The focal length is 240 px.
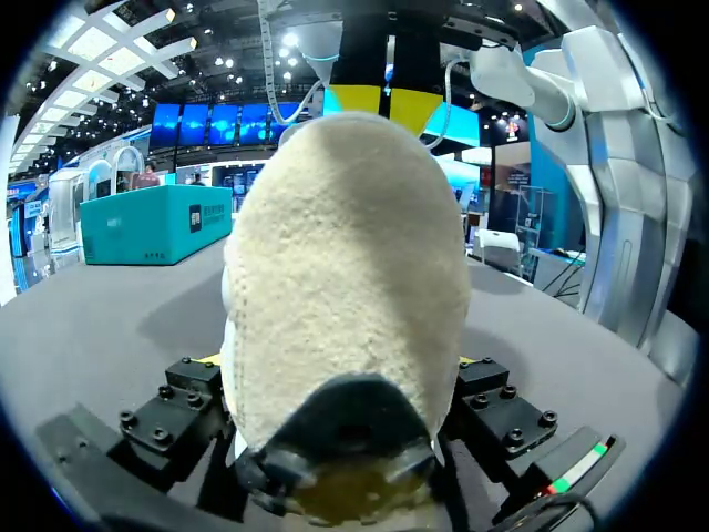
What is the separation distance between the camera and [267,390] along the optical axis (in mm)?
54

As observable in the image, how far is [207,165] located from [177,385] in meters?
5.989

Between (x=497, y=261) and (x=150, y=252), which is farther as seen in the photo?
(x=497, y=261)

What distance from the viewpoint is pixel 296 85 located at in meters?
4.078

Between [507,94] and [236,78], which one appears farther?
[236,78]

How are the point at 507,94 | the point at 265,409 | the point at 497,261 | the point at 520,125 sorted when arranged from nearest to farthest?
the point at 265,409, the point at 507,94, the point at 497,261, the point at 520,125

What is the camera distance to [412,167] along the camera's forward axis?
0.208 ft

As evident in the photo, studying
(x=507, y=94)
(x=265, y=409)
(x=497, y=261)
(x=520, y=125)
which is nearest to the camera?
(x=265, y=409)

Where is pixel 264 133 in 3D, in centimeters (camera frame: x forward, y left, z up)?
(462.0, 195.3, 308.6)

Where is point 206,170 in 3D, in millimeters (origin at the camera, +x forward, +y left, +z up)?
(4509, 3350, 2264)

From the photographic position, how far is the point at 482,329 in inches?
7.49

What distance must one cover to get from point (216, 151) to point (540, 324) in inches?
239.36

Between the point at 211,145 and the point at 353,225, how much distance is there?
6106mm

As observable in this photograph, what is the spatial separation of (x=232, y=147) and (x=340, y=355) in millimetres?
5926

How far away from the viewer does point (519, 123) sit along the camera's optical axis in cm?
292.7

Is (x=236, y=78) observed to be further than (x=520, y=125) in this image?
Yes

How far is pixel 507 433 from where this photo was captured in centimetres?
4.2

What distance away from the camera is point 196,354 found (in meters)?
0.137

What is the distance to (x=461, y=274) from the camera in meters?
0.067

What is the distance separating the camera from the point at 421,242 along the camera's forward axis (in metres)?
0.064

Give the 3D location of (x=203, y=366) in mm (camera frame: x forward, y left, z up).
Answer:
(76, 59, -41)

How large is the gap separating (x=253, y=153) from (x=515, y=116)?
5.746 metres

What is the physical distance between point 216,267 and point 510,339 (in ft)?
1.309
